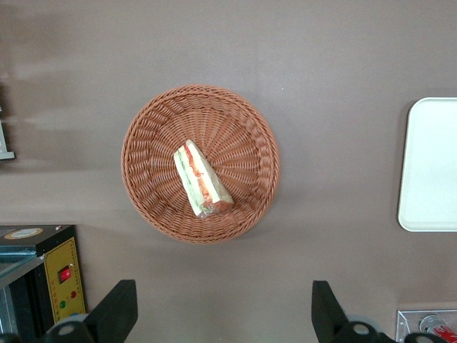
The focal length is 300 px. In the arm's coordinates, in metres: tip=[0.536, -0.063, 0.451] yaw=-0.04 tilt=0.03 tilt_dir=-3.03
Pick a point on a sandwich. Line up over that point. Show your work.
Sandwich: at (208, 196)
Going straight down, the gripper lands at: (248, 178)
Error right in the image ≈ -0.062 m
Error up in the image ≈ -0.016 m
Image right, in the arm's axes = (cos(yaw), sin(yaw)) = (cos(-0.04), sin(-0.04)) = (0.999, -0.040)
Image up, in the arm's axes = (-sin(yaw), cos(yaw)) = (0.040, 0.999)
Move = error right × image right + error up × image up = -0.062 × (0.999, -0.040) + (-0.016) × (0.040, 0.999) = (-0.063, -0.014) m
Target = tip + move = (0.536, -0.063) + (-0.063, -0.014) = (0.473, -0.077) m
Length of the move = √((-0.063)² + (-0.014)²) = 0.065 m
Lined up before moving (within 0.02 m)? 0.065 ≥ 0.02, so no
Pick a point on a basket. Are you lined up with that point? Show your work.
Basket: at (232, 134)
Going straight down, the gripper lands at: (248, 178)
Error right in the image ≈ -0.029 m
Error up in the image ≈ 0.085 m
Image right, in the arm's axes = (cos(yaw), sin(yaw)) = (cos(-0.04), sin(-0.04)) = (0.999, -0.040)
Image up, in the arm's axes = (-sin(yaw), cos(yaw)) = (0.040, 0.999)
Move = error right × image right + error up × image up = -0.029 × (0.999, -0.040) + 0.085 × (0.040, 0.999) = (-0.026, 0.086) m
Target = tip + move = (0.536, -0.063) + (-0.026, 0.086) = (0.510, 0.023) m
Length of the move = √((-0.026)² + 0.086²) = 0.090 m
Lined up (within 0.02 m)? 0.090 ≥ 0.02, so no
